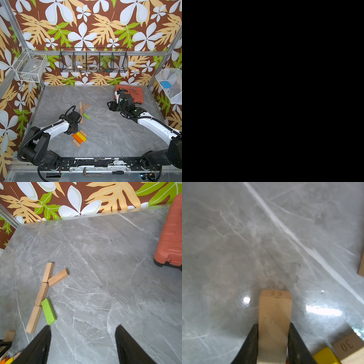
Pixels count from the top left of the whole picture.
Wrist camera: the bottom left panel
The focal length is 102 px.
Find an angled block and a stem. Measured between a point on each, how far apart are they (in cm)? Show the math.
Angled block: at (58, 277), depth ≈ 35.5 cm
Stem: at (42, 294), depth ≈ 35.0 cm
Offset across the image ≈ 7.6 cm
Depth offset = 35.5 - 35.0 = 0.5 cm
Total distance = sqrt(offset across the image^2 + depth offset^2) = sqrt(7.6^2 + 0.5^2) = 7.6 cm
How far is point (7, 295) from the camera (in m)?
0.435
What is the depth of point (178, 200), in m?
0.258
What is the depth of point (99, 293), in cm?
29.4
